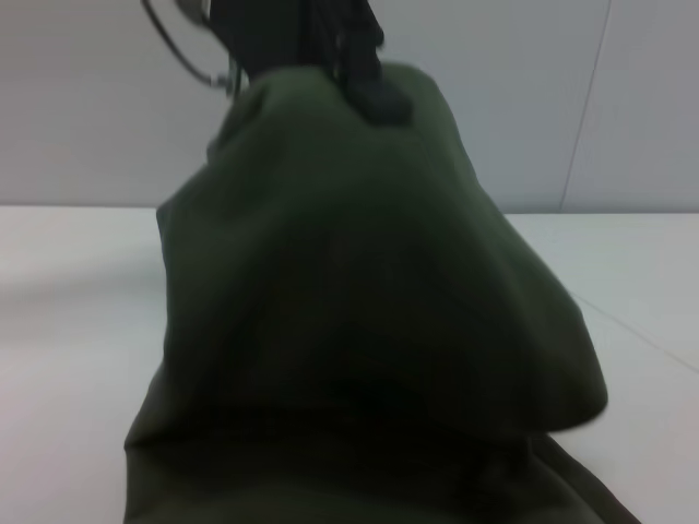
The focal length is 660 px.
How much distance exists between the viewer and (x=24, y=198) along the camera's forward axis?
68.4cm

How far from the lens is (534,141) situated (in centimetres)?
89.7

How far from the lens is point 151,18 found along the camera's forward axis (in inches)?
26.16

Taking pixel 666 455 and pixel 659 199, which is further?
pixel 659 199

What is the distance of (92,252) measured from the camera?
591 millimetres

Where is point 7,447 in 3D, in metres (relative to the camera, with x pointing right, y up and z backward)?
(-0.175, -0.092, -0.335)

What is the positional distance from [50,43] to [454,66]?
0.45 metres

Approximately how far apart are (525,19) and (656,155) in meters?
0.32

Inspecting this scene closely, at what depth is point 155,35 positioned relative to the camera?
67.3 cm

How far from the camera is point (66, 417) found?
14.33 inches

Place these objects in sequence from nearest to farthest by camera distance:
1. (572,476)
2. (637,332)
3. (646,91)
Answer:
(572,476) → (637,332) → (646,91)

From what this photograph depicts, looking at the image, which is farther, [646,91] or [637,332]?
[646,91]

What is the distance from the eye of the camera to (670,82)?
3.074 ft

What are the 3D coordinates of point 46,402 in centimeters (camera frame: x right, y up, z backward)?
(-17.4, -7.8, -37.5)

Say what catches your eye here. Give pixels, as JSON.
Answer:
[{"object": "shirt", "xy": [360, 307]}]

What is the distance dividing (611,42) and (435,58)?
0.844ft

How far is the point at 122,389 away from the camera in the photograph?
39.6 cm

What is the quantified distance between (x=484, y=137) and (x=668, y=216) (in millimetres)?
344
